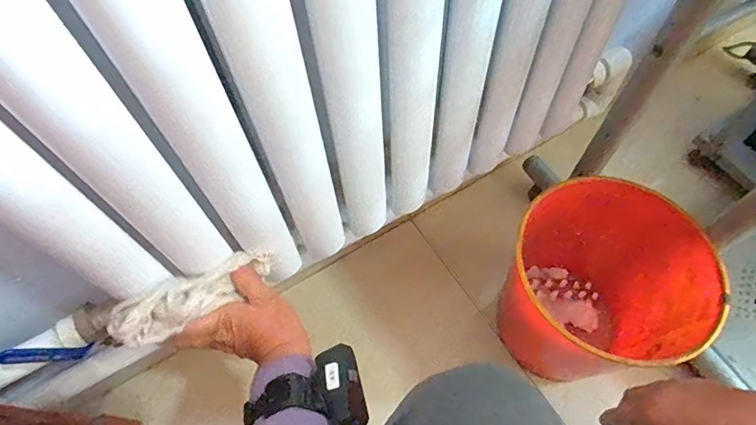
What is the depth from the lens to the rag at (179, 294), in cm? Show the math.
Edges: (108, 337), (276, 259)
Actual span across the view ≈ 17.7 cm
Span in the image = √((276 - 108)² + (337 - 259)²) = 185 px
Focal length ≈ 460 px
Distance = focal length · actual span / span in the image = 460 · 17.7 / 185 = 44.0 cm
